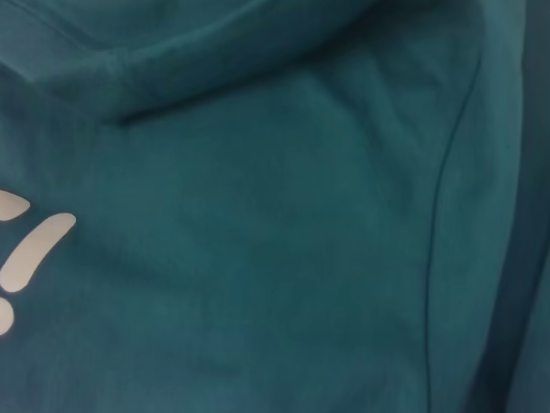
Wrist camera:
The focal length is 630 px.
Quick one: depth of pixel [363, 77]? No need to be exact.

23 centimeters

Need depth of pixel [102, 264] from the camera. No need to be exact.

23 centimeters

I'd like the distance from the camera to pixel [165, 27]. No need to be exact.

24 centimeters

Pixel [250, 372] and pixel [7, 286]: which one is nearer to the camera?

Pixel [250, 372]

